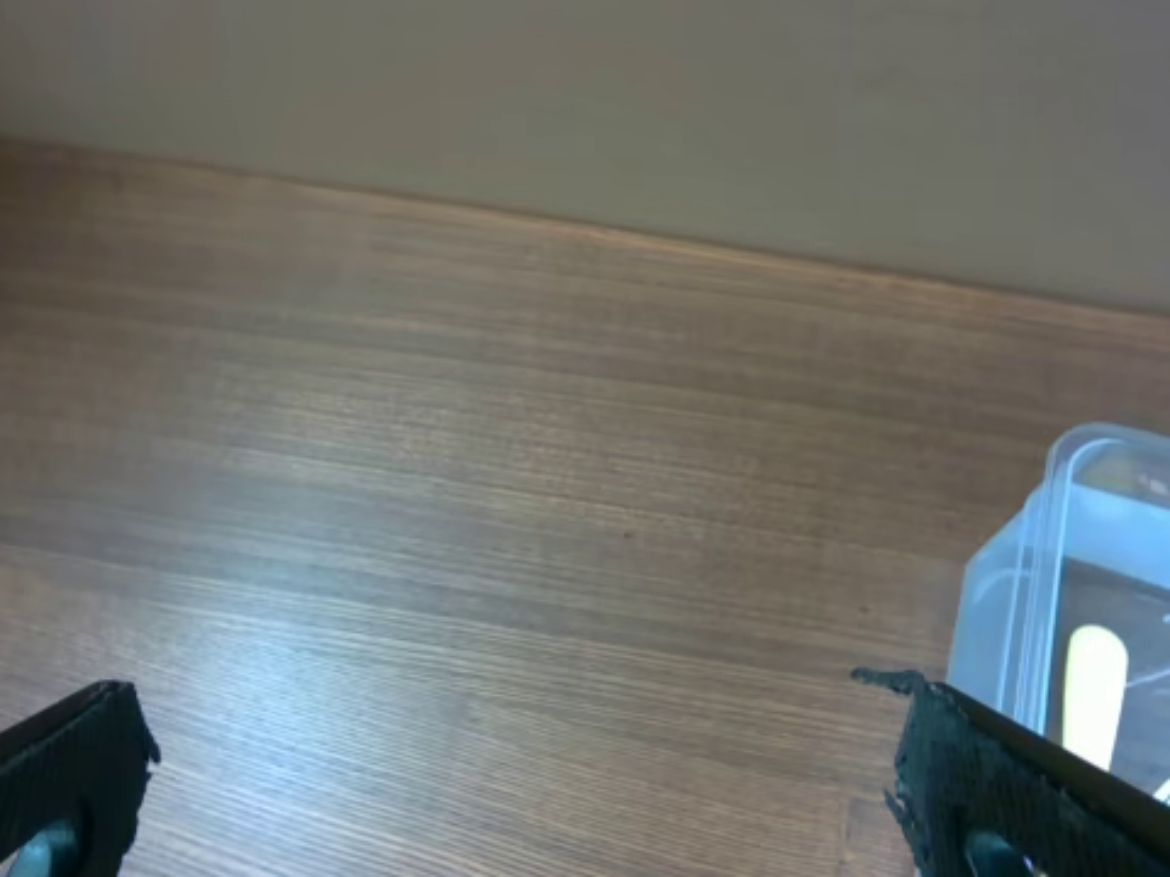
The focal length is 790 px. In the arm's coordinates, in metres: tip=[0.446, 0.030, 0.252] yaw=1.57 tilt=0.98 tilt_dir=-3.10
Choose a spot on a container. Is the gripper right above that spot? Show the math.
Container: pixel (1151, 544)
Where the gripper would land: (567, 839)
Error right in the image ≈ 0.245 m
Error up in the image ≈ 0.106 m
Image right, in the arm's axes = (cos(yaw), sin(yaw)) = (cos(1.57), sin(1.57)) = (0.001, 1.000)
Image up, in the arm's axes = (-sin(yaw), cos(yaw)) = (-1.000, 0.001)
Move = error right * image right + error up * image up = 0.245 * (0.001, 1.000) + 0.106 * (-1.000, 0.001) = (-0.106, 0.245) m
Target = tip + move = (0.446, 0.030) + (-0.106, 0.245) = (0.340, 0.275) m
Distance to move = sqrt((-0.106)^2 + 0.245^2) = 0.267 m
Lined up (within 0.02 m)? 0.267 >= 0.02, so no
